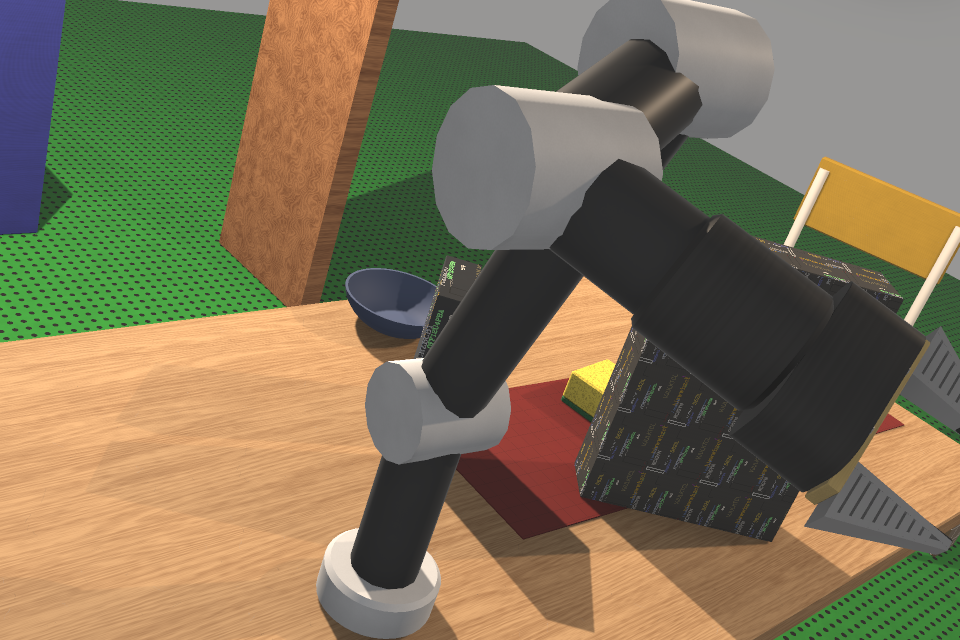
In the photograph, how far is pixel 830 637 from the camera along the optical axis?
2.444 metres

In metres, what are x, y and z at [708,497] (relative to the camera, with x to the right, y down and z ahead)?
(0.222, 0.173, 1.027)

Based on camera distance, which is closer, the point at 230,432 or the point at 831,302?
the point at 831,302

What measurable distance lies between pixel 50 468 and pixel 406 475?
307 mm

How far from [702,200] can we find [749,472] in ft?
14.253

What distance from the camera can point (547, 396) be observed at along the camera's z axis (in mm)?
1177

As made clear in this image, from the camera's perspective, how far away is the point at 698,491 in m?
1.023

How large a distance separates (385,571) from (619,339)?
66.3cm

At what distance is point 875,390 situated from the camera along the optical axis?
1.407 ft

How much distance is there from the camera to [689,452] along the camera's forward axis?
1.002 m

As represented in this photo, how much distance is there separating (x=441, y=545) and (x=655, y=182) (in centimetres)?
52.4

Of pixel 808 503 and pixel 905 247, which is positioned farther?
pixel 905 247

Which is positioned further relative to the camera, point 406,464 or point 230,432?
point 230,432

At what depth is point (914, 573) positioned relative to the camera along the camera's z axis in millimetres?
2795

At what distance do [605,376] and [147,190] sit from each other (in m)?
2.606

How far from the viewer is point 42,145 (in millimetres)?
2842

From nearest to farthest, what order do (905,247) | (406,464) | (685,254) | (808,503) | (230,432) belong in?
(685,254) < (406,464) < (230,432) < (808,503) < (905,247)

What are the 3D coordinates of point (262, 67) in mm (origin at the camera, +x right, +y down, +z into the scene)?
(-614, -712, 2977)

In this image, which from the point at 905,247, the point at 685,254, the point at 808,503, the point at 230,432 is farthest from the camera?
the point at 905,247

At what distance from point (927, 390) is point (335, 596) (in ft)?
1.549

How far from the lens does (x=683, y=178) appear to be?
5.455 m

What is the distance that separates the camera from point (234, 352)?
1.067 m

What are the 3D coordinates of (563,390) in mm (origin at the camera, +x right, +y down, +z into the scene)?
(95, 80, 1200)
